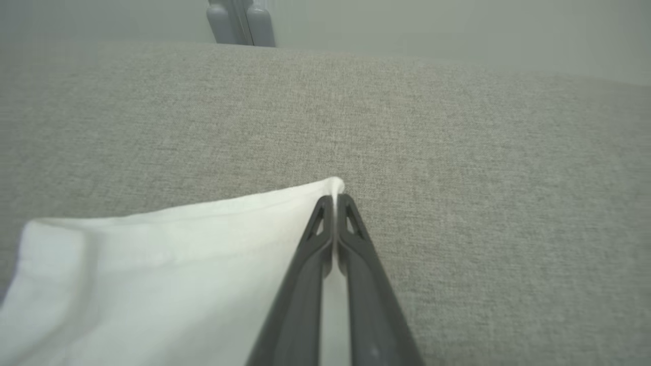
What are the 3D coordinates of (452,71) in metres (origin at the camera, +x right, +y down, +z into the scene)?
(0.091, -0.078, 0.176)

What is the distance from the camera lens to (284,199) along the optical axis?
121 millimetres

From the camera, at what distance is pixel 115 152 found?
129 millimetres

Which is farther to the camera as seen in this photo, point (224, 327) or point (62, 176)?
point (62, 176)

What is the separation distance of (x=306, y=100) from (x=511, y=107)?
132 millimetres

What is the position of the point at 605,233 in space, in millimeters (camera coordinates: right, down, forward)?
(142, 26, 120)

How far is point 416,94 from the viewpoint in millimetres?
162

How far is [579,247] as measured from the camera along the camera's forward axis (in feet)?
0.379

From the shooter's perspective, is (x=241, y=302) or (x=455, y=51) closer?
(x=241, y=302)

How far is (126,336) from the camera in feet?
0.312

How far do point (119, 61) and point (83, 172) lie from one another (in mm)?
97

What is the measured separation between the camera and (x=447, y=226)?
0.387ft

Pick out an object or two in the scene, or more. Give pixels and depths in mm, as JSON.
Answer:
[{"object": "grey post", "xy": [241, 23], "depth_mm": 447}]

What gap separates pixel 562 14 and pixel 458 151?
465mm

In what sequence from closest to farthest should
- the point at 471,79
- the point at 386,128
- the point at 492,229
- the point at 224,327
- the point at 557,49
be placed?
1. the point at 224,327
2. the point at 492,229
3. the point at 386,128
4. the point at 471,79
5. the point at 557,49

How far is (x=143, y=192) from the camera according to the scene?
0.390ft

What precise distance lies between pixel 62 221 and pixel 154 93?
0.086 metres

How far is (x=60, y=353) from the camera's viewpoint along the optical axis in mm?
91
